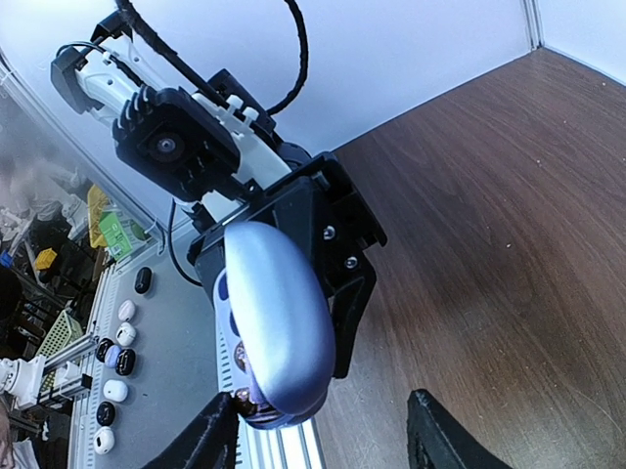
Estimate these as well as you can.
1. Which is nearer in depth, the spot at (465, 317) or the spot at (463, 46)?
The spot at (465, 317).
2. Which is nearer in depth, the spot at (264, 427) or the spot at (180, 421)?
The spot at (264, 427).
3. Which is nearer in depth, the spot at (525, 37) or the spot at (235, 288)?
The spot at (235, 288).
